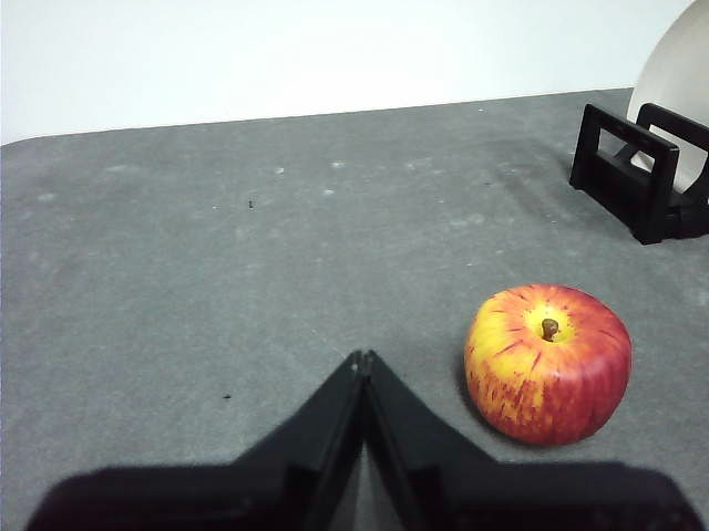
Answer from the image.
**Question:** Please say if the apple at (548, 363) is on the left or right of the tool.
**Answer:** right

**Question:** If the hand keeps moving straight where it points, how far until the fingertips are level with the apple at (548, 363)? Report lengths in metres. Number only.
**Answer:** 0.079

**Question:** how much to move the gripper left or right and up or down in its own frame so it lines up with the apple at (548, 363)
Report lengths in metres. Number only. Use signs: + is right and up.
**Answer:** [0.077, -0.041]

